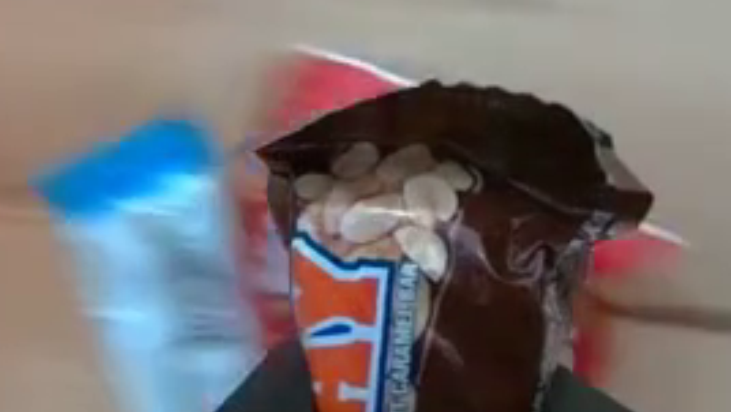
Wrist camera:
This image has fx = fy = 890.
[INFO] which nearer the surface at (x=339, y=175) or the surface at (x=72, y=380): the surface at (x=339, y=175)
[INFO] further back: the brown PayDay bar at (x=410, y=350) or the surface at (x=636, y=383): the surface at (x=636, y=383)
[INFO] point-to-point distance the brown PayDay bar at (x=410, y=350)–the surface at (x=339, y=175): 0.02 m
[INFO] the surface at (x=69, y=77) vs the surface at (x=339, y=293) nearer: the surface at (x=339, y=293)
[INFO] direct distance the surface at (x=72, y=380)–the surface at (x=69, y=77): 0.07 m
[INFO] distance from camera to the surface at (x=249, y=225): 0.18 m
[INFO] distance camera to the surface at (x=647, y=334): 0.16 m
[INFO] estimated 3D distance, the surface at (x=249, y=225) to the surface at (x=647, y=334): 0.08 m
